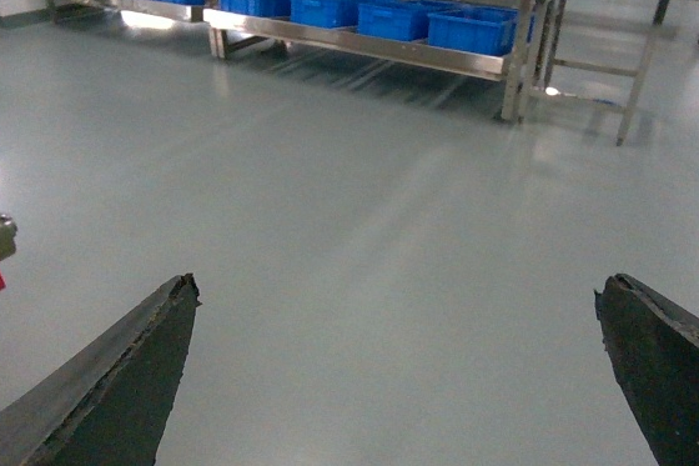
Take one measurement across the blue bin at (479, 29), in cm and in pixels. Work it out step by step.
True size ≈ 40.7 cm
Opposite edges: (430, 24), (514, 34)
Apparent size = √((514 - 430)² + (34 - 24)²) = 85 px
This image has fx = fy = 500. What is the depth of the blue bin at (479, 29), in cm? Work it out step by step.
Depth = focal length · true size / apparent size = 500 · 40.7 / 85 = 239.4 cm
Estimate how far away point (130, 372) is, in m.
0.074
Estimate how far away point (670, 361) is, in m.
0.081
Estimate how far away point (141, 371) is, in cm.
7.7
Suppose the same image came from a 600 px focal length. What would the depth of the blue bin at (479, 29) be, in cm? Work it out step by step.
Depth = focal length · true size / apparent size = 600 · 40.7 / 85 = 287.3 cm
